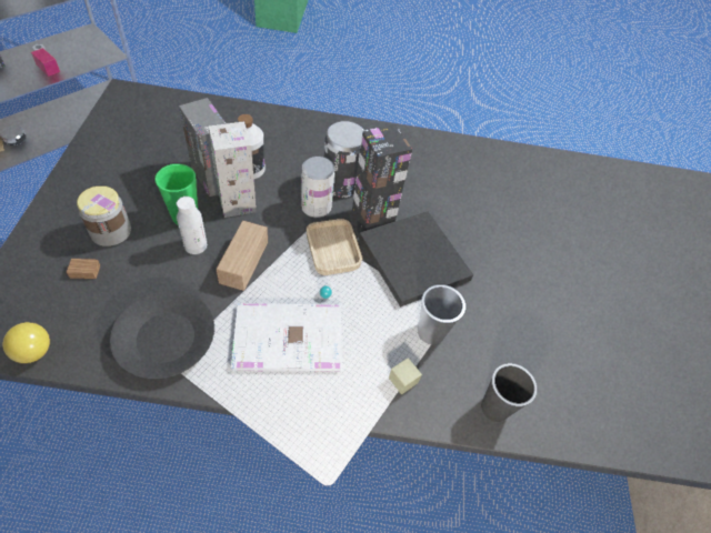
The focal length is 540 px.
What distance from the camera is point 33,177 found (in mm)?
2063

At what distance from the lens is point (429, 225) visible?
1154 millimetres

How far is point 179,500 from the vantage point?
144.9 centimetres

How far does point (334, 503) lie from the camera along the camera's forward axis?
1.482 meters

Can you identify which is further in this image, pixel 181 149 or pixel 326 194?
pixel 181 149

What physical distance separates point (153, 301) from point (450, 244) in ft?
1.954

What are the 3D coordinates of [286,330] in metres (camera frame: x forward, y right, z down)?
(0.983, -0.127, 0.116)

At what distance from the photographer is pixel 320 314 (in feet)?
3.311

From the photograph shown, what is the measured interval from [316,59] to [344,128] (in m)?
1.739

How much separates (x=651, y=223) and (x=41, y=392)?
1710 mm

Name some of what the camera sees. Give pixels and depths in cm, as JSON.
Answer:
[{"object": "block", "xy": [242, 255], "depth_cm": 102.8}, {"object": "box", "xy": [200, 140], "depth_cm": 104.5}, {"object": "jar", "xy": [343, 156], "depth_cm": 110.3}]

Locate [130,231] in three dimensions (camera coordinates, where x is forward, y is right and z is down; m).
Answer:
(1.090, -0.455, -0.071)

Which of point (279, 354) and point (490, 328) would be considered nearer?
point (279, 354)

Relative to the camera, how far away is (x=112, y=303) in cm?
99.8

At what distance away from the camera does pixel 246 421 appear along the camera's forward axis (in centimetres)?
89.2

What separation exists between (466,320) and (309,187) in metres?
0.410

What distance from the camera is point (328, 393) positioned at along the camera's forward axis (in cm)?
93.4

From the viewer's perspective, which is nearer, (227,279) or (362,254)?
(227,279)
